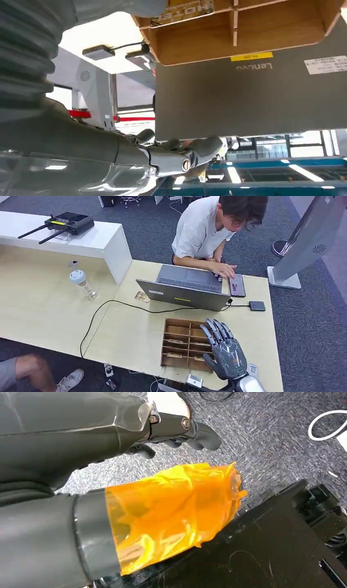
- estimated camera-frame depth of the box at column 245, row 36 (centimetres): 21.4
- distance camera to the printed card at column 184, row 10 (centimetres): 14.8
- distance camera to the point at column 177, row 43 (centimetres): 23.6
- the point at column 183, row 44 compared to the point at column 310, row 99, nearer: point at column 183, row 44
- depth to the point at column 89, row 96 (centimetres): 142.5
